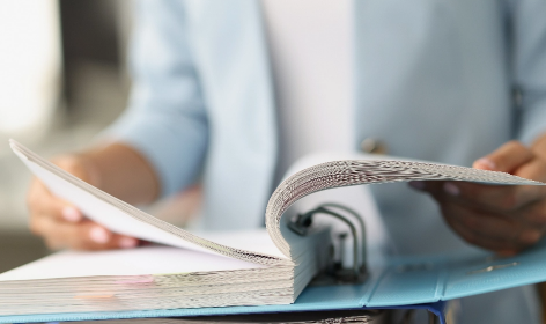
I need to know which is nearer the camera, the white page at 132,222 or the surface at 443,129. the white page at 132,222
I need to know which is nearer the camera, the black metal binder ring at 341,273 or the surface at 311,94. the black metal binder ring at 341,273
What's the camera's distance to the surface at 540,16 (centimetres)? 72.0 centimetres
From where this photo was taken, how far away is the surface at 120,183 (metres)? 0.747 metres
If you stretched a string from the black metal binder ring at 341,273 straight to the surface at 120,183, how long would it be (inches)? 11.0 inches
